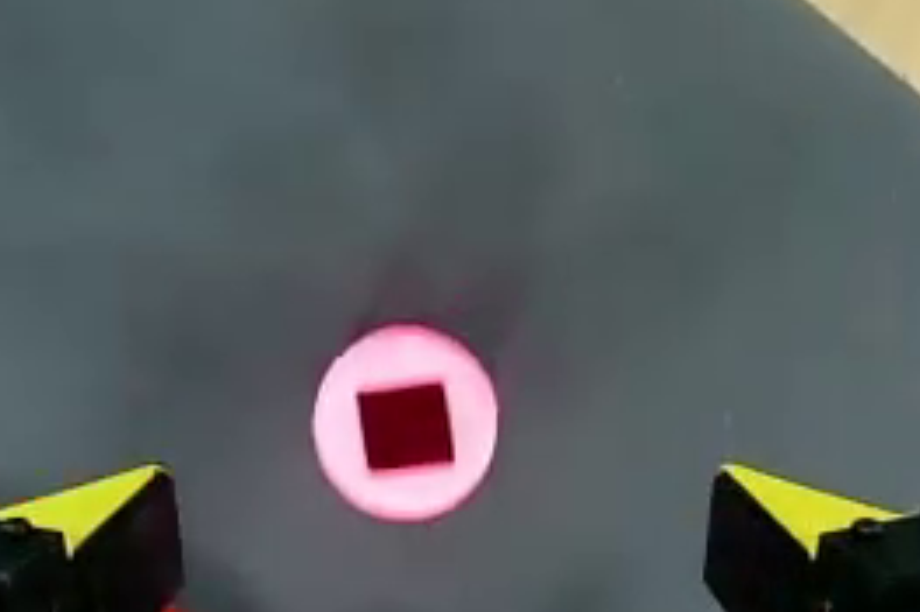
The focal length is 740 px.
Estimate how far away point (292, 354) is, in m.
0.183
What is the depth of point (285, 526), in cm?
17.6
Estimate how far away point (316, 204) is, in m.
0.189
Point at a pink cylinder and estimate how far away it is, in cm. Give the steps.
Location: (407, 400)
Edge pixels: (404, 326), (404, 519)
Size in the image = 519 − 326 = 193 px
True size ≈ 3.6 cm
Depth = focal length × true size / size in the image = 740 × 3.6 / 193 = 13.8 cm
